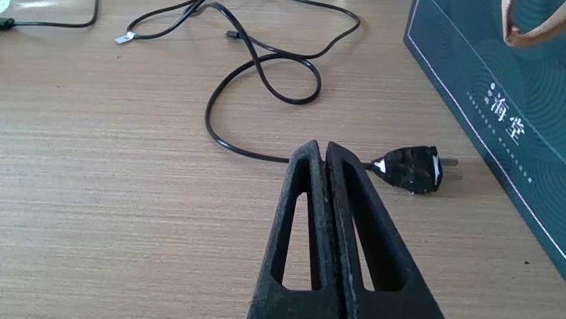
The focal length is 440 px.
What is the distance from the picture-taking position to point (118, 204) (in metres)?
0.288

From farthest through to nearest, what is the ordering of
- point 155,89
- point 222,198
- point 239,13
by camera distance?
point 239,13, point 155,89, point 222,198

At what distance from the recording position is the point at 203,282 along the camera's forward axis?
0.250m

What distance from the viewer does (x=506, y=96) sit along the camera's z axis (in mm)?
288

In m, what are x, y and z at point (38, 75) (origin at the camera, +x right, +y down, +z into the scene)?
(-0.217, -0.074, 0.387)

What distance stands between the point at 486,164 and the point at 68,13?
43.1 cm

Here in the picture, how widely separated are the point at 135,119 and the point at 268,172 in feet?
0.396

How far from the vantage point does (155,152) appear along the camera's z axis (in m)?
0.322

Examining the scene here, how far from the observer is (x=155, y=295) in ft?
0.801

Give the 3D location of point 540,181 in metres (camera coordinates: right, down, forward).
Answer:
(0.161, 0.014, 0.269)

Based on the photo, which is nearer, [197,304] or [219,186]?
[197,304]

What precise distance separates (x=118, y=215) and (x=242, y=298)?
0.103 meters

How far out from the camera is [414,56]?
401 millimetres

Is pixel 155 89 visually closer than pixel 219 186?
No

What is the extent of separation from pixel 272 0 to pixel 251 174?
25.8 centimetres

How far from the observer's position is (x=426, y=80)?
1.272ft

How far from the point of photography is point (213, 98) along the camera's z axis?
36.2cm

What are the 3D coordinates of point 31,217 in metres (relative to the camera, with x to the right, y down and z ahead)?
(-0.164, 0.037, 0.282)

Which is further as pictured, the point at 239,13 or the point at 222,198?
the point at 239,13

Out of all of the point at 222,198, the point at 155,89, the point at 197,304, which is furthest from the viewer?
the point at 155,89

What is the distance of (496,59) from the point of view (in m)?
0.291

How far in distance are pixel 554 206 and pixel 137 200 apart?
0.866 ft

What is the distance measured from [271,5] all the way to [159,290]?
0.341m
